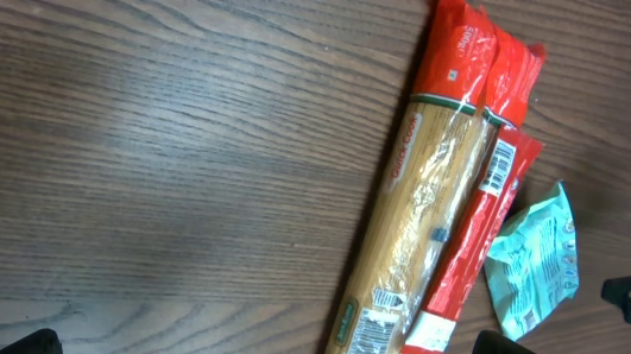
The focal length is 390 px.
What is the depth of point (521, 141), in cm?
23.8
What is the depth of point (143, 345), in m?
0.222
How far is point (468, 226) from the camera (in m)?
0.239
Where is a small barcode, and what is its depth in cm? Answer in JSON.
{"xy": [500, 164], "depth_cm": 23.5}
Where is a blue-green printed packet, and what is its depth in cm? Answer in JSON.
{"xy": [529, 266], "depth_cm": 29.2}
